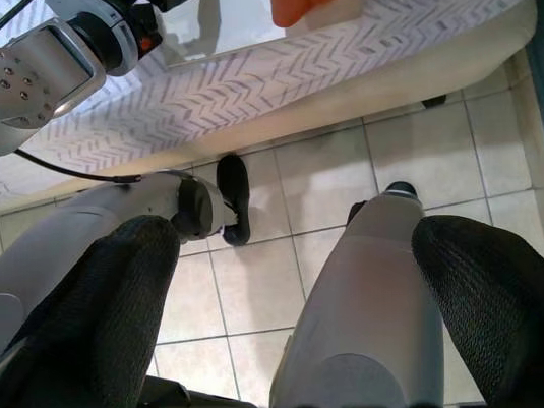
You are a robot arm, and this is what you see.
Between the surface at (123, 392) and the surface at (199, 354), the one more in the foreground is the surface at (123, 392).
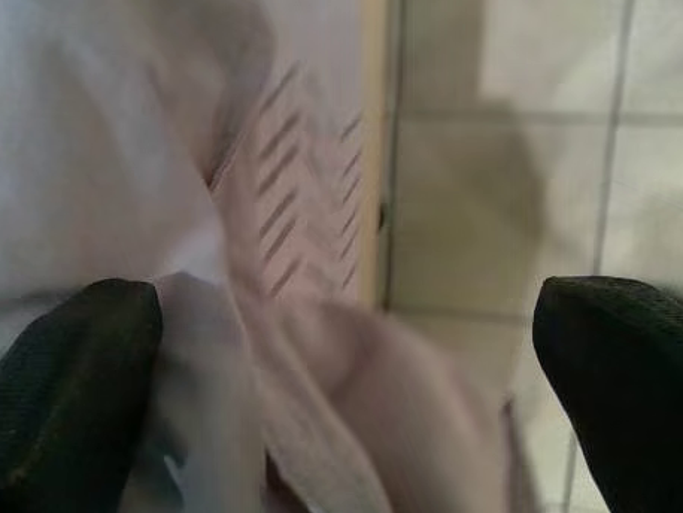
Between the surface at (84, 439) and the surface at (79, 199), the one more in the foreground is the surface at (84, 439).
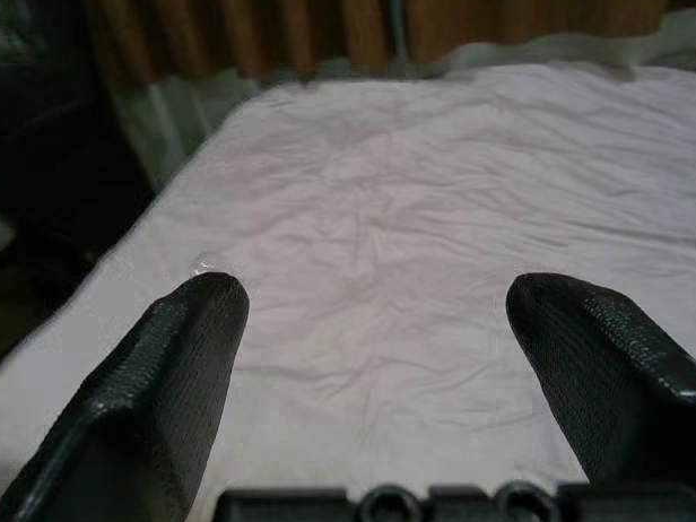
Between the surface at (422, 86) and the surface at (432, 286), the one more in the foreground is the surface at (432, 286).
